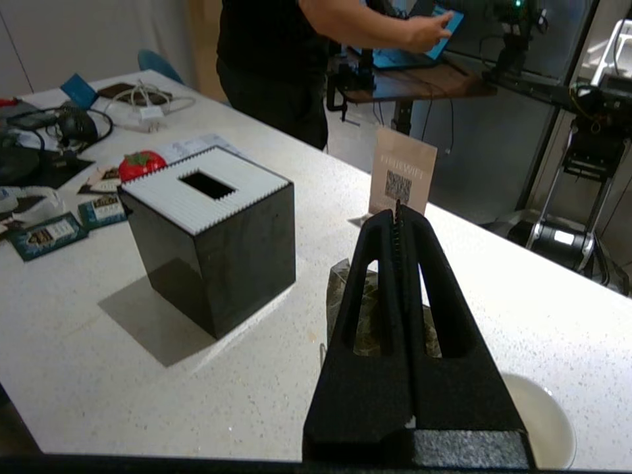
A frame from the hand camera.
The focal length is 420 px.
which direction does the laptop seen at (403,63) need to be dragged to reach the black cube box seen at (210,206), right or left?
left

Would the gripper, opening to 30 cm, be too small for the black cube box seen at (210,206)? Reply YES or NO.
NO

which direction in depth does the laptop seen at (403,63) travel to get to the black cube box seen at (210,206): farther from the camera or closer to it?
closer

Up or down in the image: which way must the laptop seen at (403,63) move to reach the black cube box seen at (210,206)?
down

